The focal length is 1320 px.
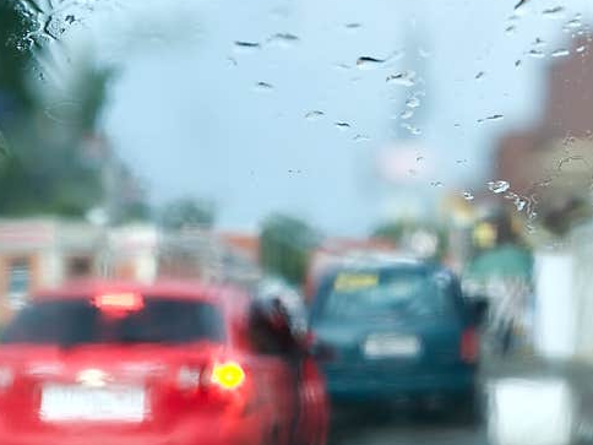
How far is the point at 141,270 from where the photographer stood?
6.29m

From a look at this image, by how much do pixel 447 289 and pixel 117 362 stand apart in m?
5.30

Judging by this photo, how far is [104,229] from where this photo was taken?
599cm

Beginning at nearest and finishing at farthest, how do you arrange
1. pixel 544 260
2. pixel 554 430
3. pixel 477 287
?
pixel 554 430 < pixel 477 287 < pixel 544 260

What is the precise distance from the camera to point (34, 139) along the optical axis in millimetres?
5125

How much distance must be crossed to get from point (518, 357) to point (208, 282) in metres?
12.6

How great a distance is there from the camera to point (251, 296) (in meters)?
7.23

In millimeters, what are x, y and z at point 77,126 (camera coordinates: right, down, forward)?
(-834, -363, 5117)

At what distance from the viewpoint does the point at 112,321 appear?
6374 millimetres

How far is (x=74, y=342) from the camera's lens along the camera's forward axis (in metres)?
6.24

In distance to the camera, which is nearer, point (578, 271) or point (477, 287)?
point (477, 287)

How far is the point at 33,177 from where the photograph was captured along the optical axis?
5.41 m

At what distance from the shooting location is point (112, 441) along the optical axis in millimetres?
6147

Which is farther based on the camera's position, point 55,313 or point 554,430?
point 554,430

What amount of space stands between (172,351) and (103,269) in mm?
531

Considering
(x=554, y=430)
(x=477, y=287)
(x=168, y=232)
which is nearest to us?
(x=168, y=232)

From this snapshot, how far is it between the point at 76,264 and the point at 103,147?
5.34 ft

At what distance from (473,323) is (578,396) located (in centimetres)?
472

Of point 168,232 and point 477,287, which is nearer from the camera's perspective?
point 168,232

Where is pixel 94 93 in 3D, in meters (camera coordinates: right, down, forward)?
(-0.75, -0.48, 4.98)

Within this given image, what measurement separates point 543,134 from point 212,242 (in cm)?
151

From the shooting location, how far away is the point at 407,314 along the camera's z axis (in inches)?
433

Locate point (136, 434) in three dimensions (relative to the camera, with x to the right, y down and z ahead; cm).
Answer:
(-75, 99, 618)
